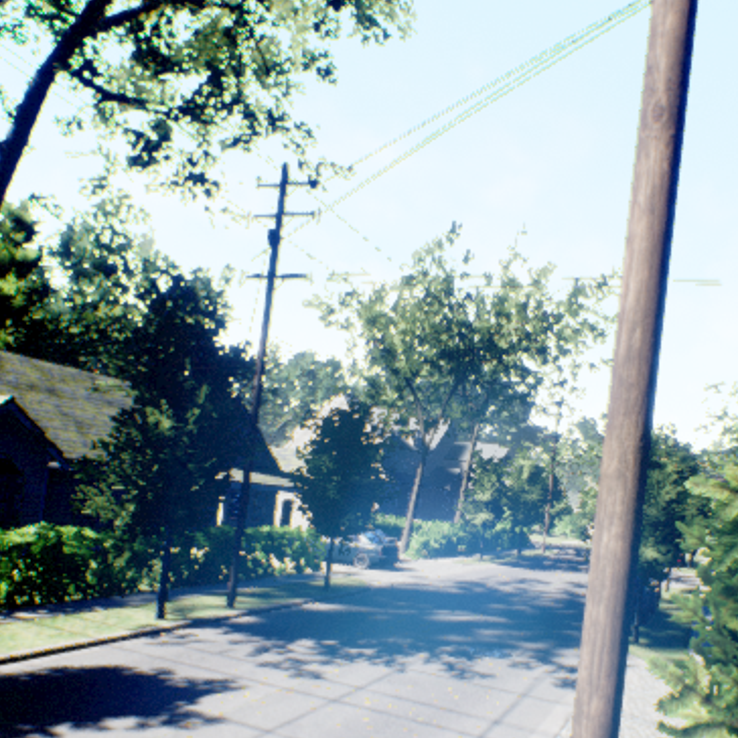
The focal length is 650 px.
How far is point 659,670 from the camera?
3.60 metres

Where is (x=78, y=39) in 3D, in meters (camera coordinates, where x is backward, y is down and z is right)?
(-17.42, -7.17, -6.32)

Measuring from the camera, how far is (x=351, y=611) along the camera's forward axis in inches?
733

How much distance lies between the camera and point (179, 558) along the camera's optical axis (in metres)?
19.5

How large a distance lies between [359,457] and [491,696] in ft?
37.0

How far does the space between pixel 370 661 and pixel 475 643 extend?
3649 millimetres

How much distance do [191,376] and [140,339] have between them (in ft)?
4.26

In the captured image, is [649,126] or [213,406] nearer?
[649,126]

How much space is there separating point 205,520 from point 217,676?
4.37m

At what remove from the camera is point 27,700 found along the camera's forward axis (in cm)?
989

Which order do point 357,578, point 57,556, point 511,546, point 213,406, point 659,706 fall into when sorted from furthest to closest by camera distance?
point 511,546 → point 357,578 → point 57,556 → point 213,406 → point 659,706

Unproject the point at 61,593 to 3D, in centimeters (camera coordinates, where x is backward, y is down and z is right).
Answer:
(-1764, 597, -789)

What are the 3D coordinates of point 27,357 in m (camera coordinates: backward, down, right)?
(-32.78, -0.09, -15.12)

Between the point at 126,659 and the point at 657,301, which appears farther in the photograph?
the point at 126,659

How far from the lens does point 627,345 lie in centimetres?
286

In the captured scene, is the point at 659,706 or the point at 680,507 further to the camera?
the point at 680,507

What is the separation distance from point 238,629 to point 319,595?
529 centimetres

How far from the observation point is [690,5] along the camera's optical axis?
3122 millimetres

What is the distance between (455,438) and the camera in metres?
76.9

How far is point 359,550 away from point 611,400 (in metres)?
26.9

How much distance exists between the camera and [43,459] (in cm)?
2632

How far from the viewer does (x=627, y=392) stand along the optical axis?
2.81m

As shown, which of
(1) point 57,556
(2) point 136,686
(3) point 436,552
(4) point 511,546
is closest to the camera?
(2) point 136,686
